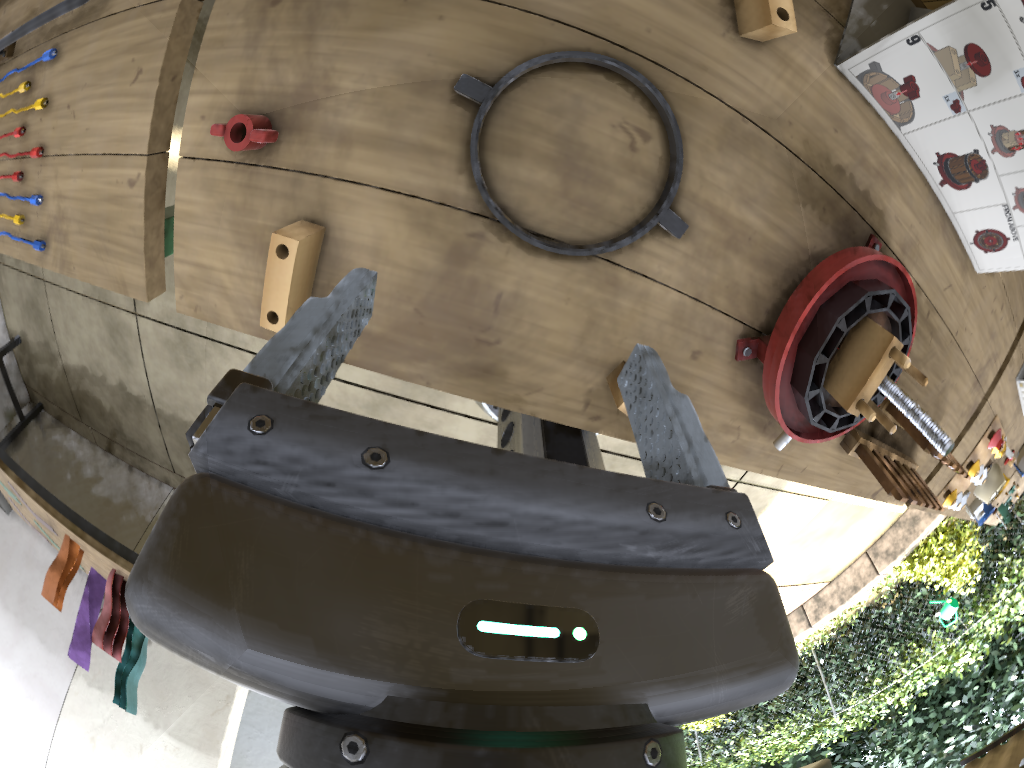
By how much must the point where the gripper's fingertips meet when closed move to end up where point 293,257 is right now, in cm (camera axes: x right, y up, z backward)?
(-15.4, 6.8, -8.9)

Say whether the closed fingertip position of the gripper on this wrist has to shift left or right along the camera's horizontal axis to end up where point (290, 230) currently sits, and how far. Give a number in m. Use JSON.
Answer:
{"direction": "left", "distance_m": 0.162}

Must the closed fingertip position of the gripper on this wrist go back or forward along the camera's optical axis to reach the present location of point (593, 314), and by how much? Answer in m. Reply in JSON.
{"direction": "forward", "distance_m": 0.170}

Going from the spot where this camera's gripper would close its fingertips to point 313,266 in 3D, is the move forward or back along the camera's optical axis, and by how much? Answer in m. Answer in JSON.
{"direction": "forward", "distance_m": 0.132}

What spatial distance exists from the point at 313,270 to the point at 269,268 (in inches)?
1.86

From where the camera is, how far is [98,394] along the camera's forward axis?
4.252 ft

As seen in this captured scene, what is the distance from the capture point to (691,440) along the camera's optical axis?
0.11 m

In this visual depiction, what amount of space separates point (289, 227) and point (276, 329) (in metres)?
0.08

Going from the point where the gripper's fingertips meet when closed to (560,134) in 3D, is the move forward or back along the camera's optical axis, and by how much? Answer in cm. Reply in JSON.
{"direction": "forward", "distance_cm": 9.1}

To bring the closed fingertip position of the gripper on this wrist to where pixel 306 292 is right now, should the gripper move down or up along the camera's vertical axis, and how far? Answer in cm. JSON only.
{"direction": "up", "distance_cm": 5.5}

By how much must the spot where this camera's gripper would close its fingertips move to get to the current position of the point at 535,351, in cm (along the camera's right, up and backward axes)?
(2.3, 0.6, -18.9)

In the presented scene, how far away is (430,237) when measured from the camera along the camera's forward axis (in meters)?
0.28

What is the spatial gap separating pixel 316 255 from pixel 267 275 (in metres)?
0.05

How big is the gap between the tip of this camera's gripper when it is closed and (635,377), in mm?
54

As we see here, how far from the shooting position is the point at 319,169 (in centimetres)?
24.8

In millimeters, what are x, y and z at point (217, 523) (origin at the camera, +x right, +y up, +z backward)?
(-39, -19, -39)

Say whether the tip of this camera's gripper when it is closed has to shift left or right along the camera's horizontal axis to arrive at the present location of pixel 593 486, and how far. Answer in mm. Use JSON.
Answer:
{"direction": "right", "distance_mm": 17}

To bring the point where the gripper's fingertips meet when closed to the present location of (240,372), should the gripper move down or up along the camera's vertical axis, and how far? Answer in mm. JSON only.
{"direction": "down", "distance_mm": 20}

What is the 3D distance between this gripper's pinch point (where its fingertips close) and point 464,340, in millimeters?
187

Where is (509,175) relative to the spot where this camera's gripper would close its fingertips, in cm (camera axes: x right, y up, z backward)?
(0.1, 13.1, -10.8)
